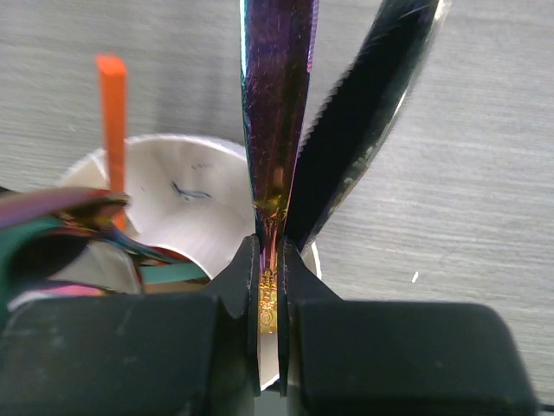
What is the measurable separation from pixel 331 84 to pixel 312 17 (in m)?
0.153

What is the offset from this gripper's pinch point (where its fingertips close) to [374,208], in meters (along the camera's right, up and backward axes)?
(0.074, 0.017, -0.103)

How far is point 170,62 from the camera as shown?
0.780 ft

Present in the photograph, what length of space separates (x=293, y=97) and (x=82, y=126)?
213mm

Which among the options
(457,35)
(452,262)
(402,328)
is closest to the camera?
(402,328)

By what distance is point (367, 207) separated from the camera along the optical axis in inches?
9.95

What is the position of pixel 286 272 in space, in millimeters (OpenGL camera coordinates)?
(2, -20, -104)

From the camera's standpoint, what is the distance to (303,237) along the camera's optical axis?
0.139m

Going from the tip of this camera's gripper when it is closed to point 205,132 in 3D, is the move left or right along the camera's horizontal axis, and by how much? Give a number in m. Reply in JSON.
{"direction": "left", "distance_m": 0.050}

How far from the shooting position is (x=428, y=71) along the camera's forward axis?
9.10 inches

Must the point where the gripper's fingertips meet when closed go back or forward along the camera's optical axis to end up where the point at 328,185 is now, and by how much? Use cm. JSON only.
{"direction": "back", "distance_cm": 2.3}

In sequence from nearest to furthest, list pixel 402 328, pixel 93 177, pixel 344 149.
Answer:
pixel 402 328 < pixel 344 149 < pixel 93 177

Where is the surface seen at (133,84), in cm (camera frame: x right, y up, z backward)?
(-10.4, 8.8, -24.2)

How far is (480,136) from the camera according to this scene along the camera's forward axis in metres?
0.239

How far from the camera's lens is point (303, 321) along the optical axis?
41 millimetres

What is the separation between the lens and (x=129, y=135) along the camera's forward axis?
25.0cm

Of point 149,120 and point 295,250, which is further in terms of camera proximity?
point 149,120

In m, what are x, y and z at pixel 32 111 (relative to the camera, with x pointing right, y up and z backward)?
(-0.183, 0.072, -0.249)

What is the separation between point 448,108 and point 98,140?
25.6 centimetres

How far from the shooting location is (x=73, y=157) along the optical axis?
255 mm

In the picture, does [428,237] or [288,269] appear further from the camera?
[428,237]

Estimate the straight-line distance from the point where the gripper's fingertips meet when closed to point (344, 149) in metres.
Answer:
0.056

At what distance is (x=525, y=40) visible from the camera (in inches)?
8.83

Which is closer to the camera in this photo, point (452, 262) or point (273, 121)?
point (273, 121)

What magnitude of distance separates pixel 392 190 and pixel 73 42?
25.3cm

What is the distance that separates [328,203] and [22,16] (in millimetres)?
261

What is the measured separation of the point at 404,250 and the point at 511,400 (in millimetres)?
243
